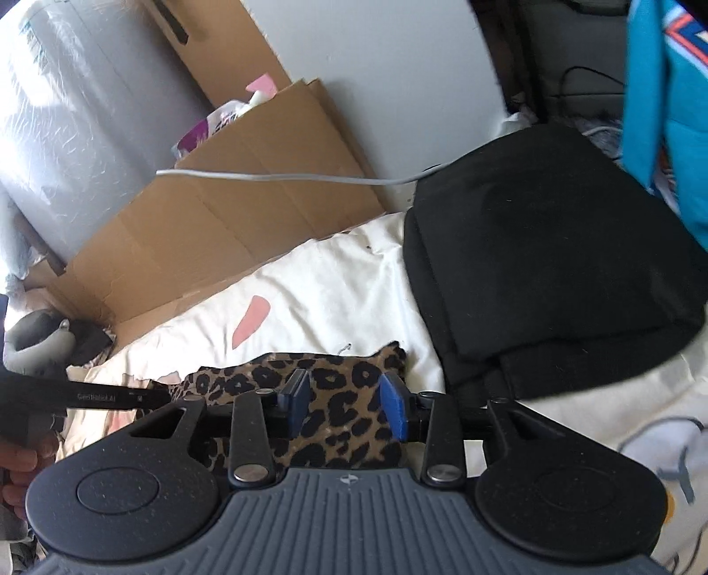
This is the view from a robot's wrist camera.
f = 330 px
### What's the 3D distance the surface at (309, 278) to the spot located at (544, 248) in inches? Answer in a sentence.
My estimate is 10.2 in.

### Pick the nearer of the spot located at (544, 248) and the surface at (603, 349). Answer in a sentence.
That would be the surface at (603, 349).

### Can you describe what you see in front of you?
I see a folded leopard-print cloth and a folded black cloth item lying on a white patterned sheet, with a cardboard box behind them and my gripper in the foreground.

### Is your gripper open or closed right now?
It's open.

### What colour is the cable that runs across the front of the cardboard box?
White or light grey.

### Compare the surface at (192, 387) with the surface at (476, 346): which one is closer to the camera? Tell me briefly.
The surface at (476, 346), by the look of it.

